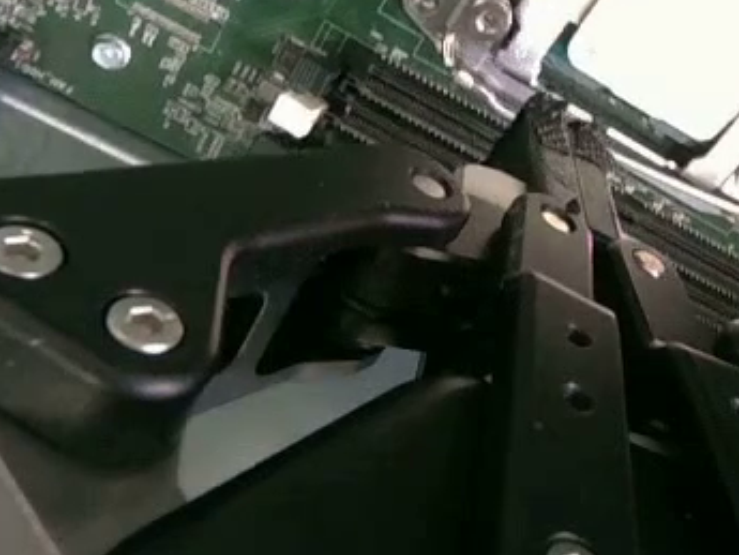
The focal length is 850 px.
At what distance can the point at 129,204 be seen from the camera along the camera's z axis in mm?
85

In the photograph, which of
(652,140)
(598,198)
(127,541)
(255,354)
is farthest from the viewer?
(652,140)

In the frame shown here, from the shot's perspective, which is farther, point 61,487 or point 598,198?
point 598,198

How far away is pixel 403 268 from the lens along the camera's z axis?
0.107 metres

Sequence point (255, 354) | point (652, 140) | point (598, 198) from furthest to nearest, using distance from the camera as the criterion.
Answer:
point (652, 140)
point (598, 198)
point (255, 354)

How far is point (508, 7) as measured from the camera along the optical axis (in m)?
0.162

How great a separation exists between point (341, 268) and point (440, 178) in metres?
0.018

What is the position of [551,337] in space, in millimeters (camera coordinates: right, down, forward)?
(19, 6, 89)

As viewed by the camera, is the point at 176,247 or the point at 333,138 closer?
the point at 176,247

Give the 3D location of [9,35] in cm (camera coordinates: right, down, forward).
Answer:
(-7.6, -5.2, 19.0)

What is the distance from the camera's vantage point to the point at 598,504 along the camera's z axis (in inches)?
2.74

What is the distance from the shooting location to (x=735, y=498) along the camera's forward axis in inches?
3.01

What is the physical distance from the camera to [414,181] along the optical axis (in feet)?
0.359

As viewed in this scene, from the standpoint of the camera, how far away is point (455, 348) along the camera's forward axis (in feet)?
0.360

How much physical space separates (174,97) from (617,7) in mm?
99

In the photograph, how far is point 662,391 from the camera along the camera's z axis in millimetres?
96

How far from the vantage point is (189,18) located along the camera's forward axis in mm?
181

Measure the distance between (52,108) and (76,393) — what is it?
0.465 ft

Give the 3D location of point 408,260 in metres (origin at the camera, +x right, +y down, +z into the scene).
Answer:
(0.005, -0.002, 0.107)

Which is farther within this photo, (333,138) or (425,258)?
(333,138)

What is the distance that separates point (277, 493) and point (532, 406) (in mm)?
24

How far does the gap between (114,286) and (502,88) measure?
0.119 m

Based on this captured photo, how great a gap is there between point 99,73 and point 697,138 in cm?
13.1
